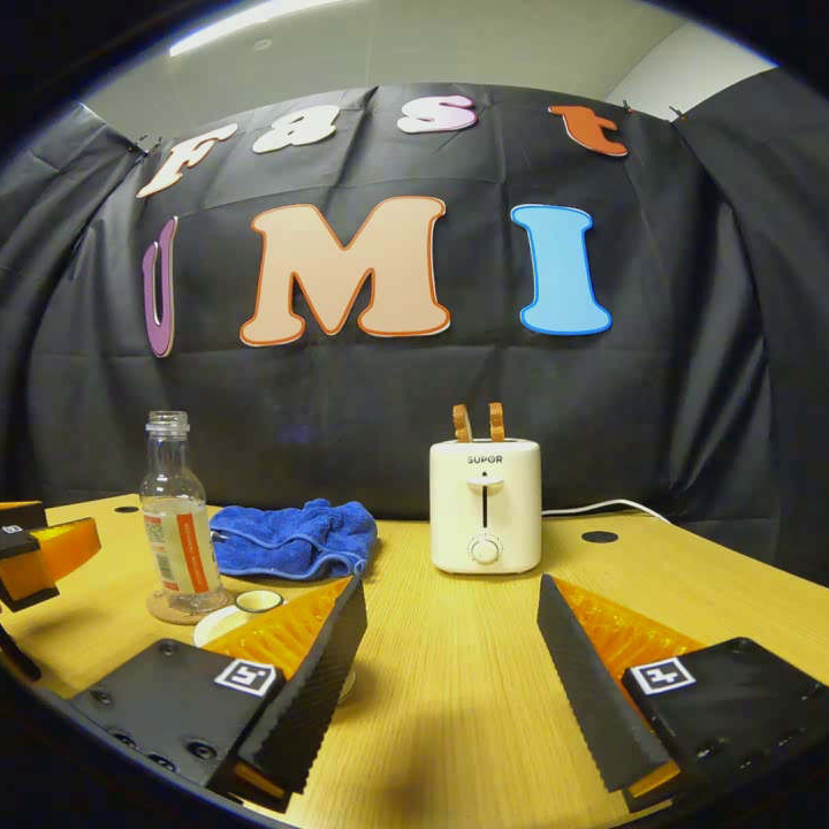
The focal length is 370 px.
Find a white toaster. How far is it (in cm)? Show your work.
Location: (485, 473)
Endpoints: (429, 508), (540, 505)
Size in pixels = sqrt((540 - 429)^2 + (508 - 505)^2) = 111 px
True size: about 12.6 cm
Depth = focal length * true size / size in pixels = 370 * 12.6 / 111 = 42.0 cm
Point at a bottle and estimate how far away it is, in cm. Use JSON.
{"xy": [188, 594], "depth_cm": 22.4}
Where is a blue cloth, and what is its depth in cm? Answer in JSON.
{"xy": [311, 542], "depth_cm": 39.2}
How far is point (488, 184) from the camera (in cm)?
61.3
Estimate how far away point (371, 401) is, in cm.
63.5
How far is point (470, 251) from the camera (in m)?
0.618
